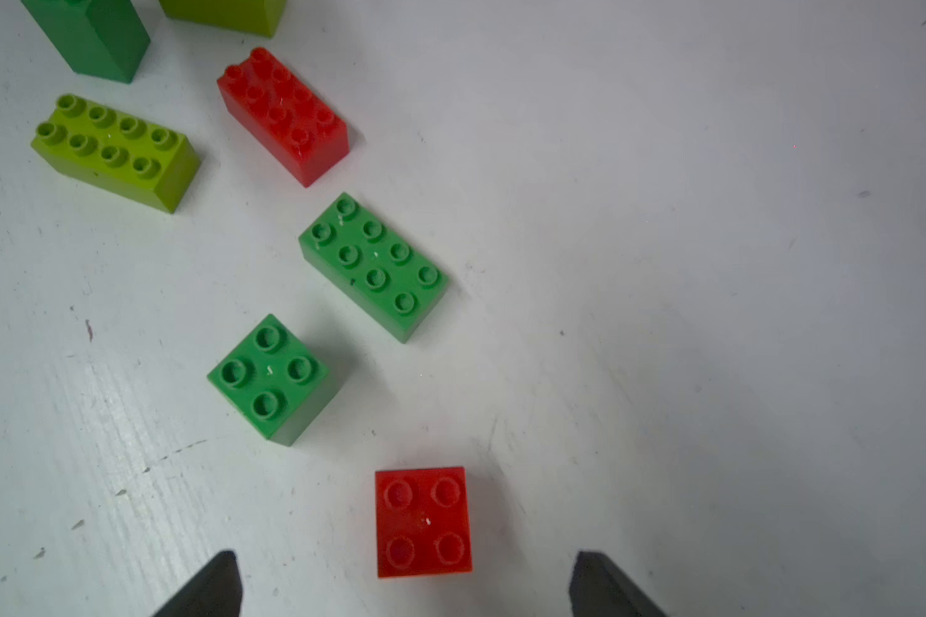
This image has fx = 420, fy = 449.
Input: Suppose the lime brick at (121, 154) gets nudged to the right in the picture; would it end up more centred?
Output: Yes
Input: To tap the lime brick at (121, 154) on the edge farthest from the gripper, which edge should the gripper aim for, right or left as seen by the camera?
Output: Left
